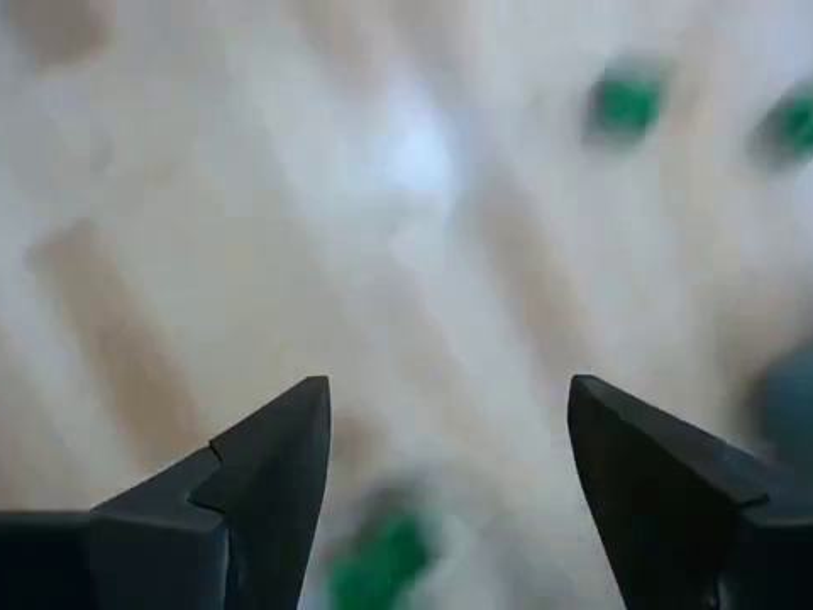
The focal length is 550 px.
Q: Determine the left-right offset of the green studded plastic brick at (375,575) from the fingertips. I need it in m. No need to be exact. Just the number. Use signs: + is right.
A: -0.02
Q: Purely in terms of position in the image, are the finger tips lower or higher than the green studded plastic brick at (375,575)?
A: higher
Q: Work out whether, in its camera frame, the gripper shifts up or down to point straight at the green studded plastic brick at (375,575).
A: down
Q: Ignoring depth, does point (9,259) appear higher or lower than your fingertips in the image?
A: higher
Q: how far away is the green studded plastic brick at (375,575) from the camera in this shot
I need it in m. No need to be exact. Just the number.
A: 0.31
